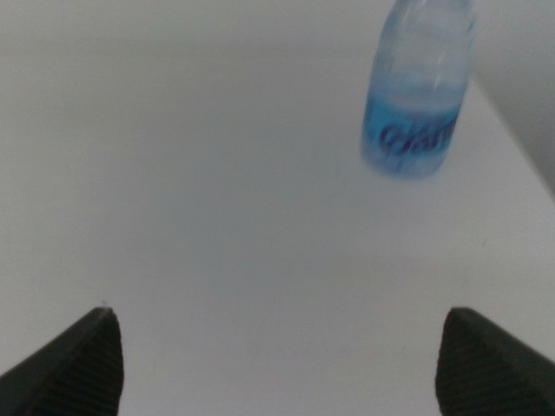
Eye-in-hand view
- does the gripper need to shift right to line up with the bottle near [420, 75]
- Yes.
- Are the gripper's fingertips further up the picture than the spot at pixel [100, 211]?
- No.
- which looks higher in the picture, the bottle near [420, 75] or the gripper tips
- The bottle near [420, 75].
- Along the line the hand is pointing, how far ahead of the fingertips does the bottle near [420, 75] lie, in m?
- Around 0.264 metres.
